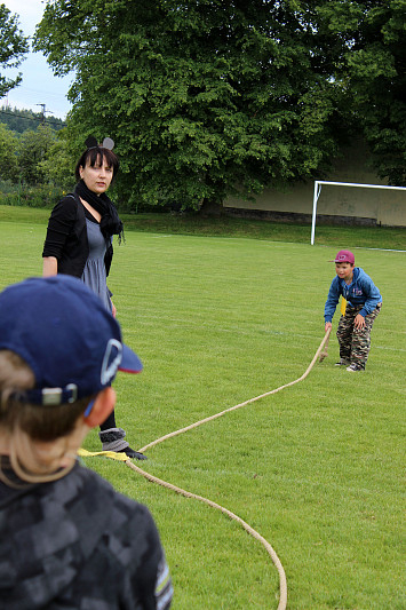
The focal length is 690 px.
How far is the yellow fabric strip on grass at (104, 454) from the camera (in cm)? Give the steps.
Edge pixels: (77, 452), (130, 458)
True size ≈ 36.5 cm
Apparent size = √((130 - 77)² + (458 - 452)²) = 53 px
Depth = focal length · true size / apparent size = 690 · 36.5 / 53 = 475.2 cm
